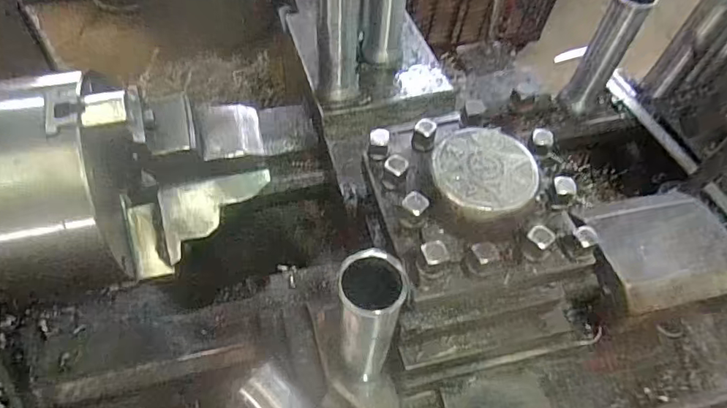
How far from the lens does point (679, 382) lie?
1.774ft

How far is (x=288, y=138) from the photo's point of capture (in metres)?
0.689

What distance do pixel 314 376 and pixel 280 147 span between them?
309mm

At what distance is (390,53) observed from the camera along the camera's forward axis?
689mm

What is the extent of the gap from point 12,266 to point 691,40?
2.803 ft

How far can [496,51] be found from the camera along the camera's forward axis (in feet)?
2.646

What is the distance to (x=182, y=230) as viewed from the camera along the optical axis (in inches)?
18.55

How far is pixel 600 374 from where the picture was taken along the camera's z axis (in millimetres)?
533

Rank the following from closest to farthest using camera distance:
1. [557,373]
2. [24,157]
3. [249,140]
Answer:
[24,157], [249,140], [557,373]

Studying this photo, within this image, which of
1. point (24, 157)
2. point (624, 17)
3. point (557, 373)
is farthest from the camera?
point (624, 17)

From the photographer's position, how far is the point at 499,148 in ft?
1.355

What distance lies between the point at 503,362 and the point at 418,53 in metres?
0.427

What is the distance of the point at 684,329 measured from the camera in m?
0.572

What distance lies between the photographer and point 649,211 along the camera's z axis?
521mm

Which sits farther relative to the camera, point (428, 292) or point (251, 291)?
point (251, 291)

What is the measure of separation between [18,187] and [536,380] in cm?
49.2

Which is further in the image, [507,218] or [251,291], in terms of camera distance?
[251,291]

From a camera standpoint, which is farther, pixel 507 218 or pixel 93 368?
pixel 93 368

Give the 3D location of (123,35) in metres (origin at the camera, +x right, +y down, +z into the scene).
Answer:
(-1.003, -0.701, 2.034)

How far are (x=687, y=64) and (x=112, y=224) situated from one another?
77.5 centimetres

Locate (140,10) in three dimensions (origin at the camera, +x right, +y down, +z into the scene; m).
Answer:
(-1.019, -0.877, 2.223)

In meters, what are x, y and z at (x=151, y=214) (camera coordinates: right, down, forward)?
(-0.209, 0.010, 0.482)

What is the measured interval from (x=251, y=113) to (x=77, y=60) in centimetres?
168.6
